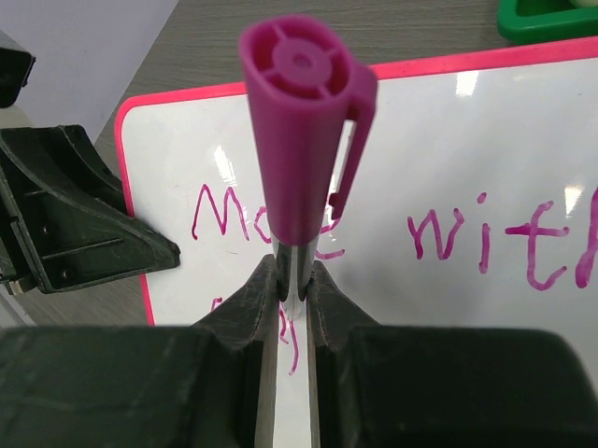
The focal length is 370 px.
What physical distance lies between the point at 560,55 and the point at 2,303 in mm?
698

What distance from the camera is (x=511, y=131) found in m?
0.119

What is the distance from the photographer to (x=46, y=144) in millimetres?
229

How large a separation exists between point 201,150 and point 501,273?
151 millimetres

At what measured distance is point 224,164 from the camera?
0.616 feet

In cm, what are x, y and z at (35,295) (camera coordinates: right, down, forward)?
(-38.1, 10.3, 52.0)

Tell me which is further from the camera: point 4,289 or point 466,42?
point 4,289

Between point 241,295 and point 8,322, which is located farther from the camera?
point 8,322

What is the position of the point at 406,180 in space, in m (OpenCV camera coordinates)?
(0.041, -0.017, 0.142)

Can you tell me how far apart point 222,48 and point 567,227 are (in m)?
0.507

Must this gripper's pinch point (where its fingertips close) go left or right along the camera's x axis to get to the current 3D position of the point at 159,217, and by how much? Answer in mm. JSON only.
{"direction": "left", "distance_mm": 85}

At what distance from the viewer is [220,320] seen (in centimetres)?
8.3

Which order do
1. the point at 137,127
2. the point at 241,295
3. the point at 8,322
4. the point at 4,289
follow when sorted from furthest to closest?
the point at 4,289 > the point at 8,322 > the point at 137,127 > the point at 241,295

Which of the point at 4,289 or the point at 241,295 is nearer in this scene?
the point at 241,295

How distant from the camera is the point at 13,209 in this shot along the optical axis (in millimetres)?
211

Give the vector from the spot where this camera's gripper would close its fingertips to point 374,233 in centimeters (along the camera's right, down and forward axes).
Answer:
(3.4, -1.4, 0.5)

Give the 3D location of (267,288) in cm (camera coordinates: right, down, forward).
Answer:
(-0.9, 1.9, 10.6)

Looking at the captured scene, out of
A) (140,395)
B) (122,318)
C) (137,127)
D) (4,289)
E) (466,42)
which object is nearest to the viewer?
(140,395)

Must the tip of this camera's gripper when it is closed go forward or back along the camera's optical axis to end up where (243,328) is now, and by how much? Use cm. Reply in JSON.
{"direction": "back", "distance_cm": 7.1}

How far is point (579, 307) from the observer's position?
0.122m

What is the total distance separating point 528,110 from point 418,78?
1.46 inches

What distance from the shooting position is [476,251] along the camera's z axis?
13.5 centimetres

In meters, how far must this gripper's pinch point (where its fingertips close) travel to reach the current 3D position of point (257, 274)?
0.031

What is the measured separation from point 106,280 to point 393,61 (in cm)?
32.4

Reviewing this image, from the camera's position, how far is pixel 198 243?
0.214m

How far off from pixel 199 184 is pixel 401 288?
11.9 cm

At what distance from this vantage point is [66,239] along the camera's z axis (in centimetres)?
22.5
